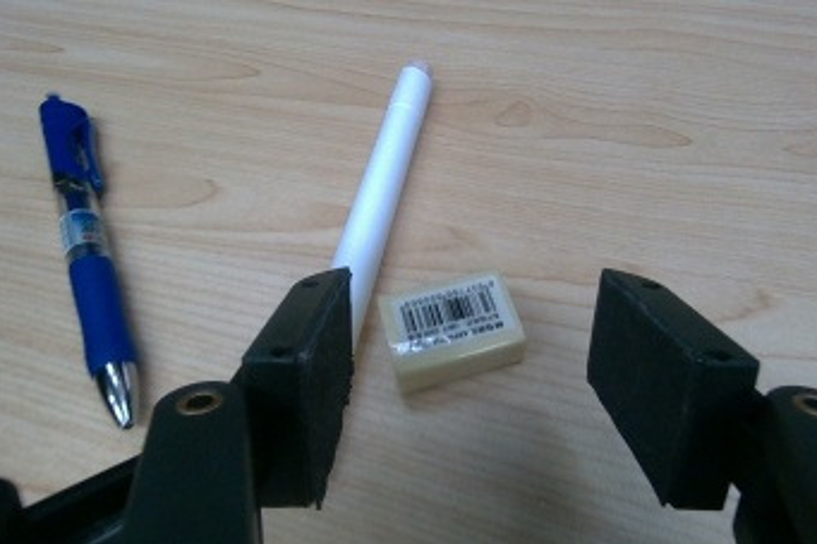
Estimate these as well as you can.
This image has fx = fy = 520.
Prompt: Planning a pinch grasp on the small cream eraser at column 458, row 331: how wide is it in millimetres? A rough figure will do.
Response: around 31 mm

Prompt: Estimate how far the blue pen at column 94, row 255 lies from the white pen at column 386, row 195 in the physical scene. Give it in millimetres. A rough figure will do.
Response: around 86 mm

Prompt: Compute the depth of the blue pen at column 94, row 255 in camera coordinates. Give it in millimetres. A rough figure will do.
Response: around 148 mm

